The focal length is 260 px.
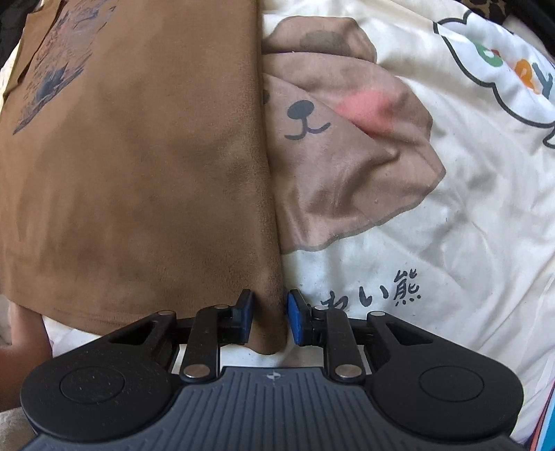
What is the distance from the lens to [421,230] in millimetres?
132

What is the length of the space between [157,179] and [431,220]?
17.2cm

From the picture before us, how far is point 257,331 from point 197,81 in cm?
16.4

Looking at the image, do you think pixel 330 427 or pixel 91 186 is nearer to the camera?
pixel 330 427

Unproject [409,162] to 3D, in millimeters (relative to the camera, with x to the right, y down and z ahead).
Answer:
(73, -42, 128)

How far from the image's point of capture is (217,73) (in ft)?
0.461

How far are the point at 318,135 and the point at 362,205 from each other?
4.7cm

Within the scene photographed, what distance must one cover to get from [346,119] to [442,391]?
0.447ft

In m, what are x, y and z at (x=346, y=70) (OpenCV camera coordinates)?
(0.042, -0.104, 0.133)

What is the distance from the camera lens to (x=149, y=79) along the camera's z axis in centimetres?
14.9

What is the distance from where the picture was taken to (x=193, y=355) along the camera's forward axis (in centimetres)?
6.2

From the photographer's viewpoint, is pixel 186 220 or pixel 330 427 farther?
pixel 186 220

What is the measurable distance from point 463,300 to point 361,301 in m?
0.070

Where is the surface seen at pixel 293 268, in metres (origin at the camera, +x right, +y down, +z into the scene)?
(0.009, 0.018, 0.147)

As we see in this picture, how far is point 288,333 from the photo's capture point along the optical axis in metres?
0.148

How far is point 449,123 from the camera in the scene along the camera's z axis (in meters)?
0.121

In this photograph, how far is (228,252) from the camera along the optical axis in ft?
0.489

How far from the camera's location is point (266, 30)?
141 mm

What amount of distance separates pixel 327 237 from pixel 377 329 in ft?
0.231

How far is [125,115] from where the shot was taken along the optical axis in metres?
0.157
